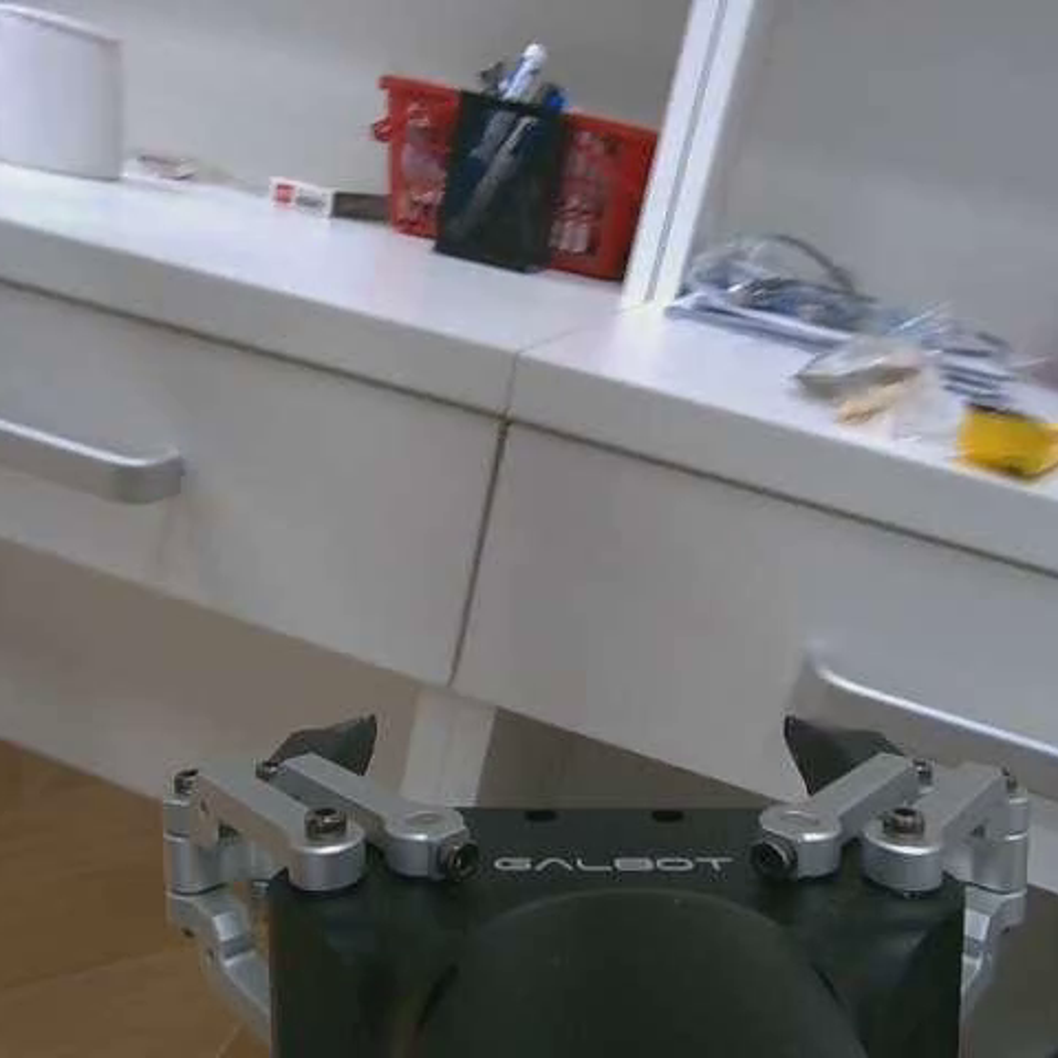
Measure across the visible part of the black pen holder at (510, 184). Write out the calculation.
Real span ≈ 8.2 cm
Edge pixels: (448, 173), (557, 193)
Span in pixels = sqrt((557 - 448)^2 + (193 - 173)^2) = 111 px
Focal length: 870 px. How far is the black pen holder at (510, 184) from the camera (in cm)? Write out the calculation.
Depth = focal length * real span / span in pixels = 870 * 8.2 / 111 = 64.3 cm
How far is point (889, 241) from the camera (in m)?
0.752
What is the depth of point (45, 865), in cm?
97.7
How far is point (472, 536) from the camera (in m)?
0.348
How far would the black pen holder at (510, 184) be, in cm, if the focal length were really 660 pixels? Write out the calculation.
Depth = focal length * real span / span in pixels = 660 * 8.2 / 111 = 48.8 cm
